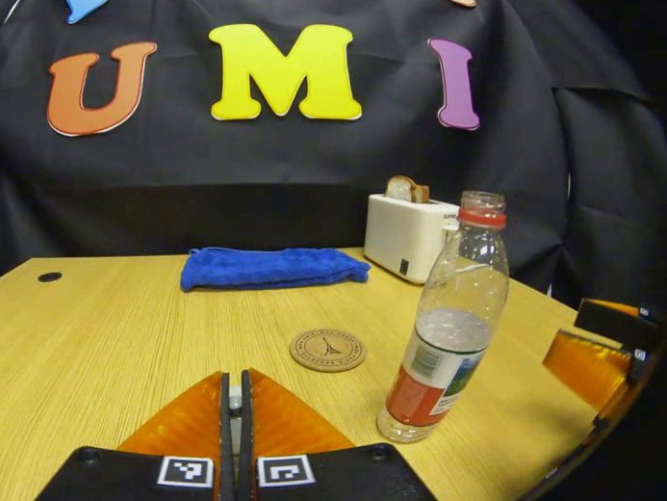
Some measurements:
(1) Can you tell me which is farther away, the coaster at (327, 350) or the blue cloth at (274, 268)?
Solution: the blue cloth
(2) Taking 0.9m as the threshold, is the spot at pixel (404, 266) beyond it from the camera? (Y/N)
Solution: N
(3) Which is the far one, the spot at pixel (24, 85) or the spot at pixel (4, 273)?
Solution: the spot at pixel (4, 273)
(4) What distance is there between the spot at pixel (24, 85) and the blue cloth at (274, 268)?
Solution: 0.865m
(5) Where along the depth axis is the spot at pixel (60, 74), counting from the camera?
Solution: 0.421m
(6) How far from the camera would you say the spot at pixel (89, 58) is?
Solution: 0.444m
